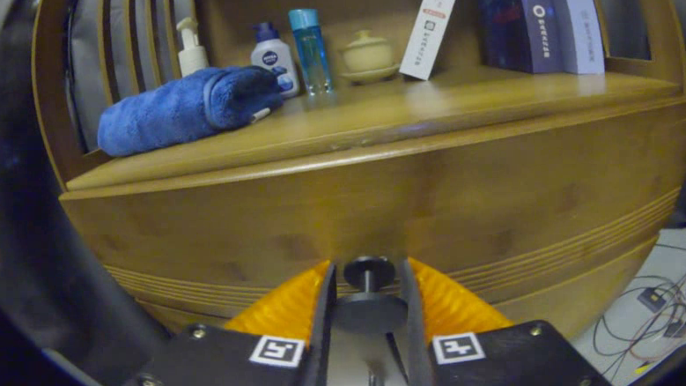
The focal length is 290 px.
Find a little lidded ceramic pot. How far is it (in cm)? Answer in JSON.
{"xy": [367, 56], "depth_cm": 34.8}
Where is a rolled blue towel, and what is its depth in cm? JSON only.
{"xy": [185, 109], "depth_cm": 18.8}
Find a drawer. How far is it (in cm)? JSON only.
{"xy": [418, 204], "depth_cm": 12.8}
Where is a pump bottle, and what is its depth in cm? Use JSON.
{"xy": [189, 50], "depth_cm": 34.5}
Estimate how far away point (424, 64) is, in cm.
28.8
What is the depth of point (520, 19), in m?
0.23
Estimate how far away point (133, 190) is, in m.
0.14
